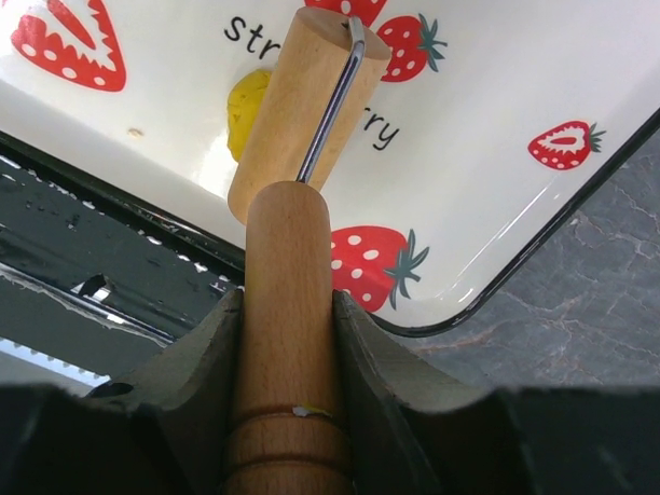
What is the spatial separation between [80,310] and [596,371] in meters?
0.418

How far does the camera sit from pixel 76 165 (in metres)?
0.235

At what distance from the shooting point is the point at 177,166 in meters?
0.251

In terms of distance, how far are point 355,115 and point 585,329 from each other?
0.302 m

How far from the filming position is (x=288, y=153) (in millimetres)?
187

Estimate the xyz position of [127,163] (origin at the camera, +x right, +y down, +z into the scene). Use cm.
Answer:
(-10.9, -4.5, 24.3)

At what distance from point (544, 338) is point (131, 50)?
0.356 m

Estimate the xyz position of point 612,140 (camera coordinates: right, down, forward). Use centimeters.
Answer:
(17.2, -6.5, 29.7)

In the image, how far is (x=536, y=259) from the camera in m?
0.341

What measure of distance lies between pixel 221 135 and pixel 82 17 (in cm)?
8.3

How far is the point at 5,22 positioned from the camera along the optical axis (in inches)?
7.86

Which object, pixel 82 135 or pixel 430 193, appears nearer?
pixel 82 135

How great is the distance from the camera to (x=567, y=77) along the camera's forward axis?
271 mm

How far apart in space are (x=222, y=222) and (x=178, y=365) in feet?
0.635

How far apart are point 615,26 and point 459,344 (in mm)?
229

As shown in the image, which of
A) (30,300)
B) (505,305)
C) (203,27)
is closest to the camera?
(203,27)

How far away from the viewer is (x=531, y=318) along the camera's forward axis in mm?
370

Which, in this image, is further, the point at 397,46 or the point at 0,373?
the point at 0,373

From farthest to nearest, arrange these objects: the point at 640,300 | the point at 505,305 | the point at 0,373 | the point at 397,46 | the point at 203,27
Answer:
the point at 640,300, the point at 505,305, the point at 0,373, the point at 397,46, the point at 203,27

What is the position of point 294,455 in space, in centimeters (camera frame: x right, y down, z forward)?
(-0.7, 4.2, 9.4)

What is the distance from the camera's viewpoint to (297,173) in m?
0.194

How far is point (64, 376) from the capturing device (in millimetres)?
305
